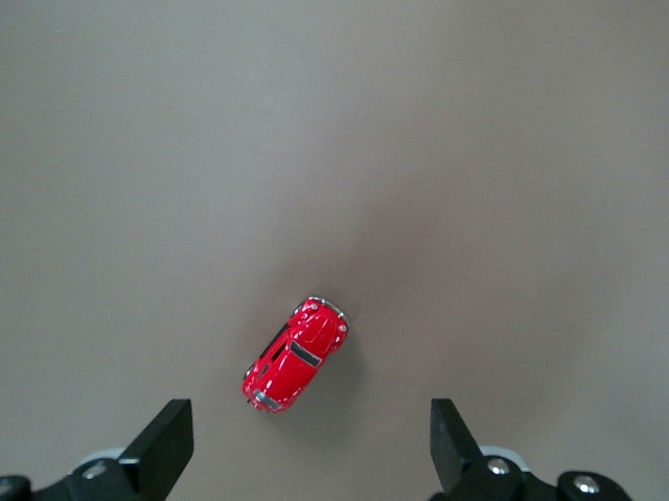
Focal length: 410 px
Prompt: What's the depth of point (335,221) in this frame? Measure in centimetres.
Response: 34.6 cm

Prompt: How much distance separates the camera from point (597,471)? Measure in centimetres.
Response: 41.1 cm

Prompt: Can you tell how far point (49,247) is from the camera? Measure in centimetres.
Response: 32.7 cm

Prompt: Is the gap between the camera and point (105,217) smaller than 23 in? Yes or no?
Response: Yes

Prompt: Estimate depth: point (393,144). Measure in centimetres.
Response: 34.0 cm

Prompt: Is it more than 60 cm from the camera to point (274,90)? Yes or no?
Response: No

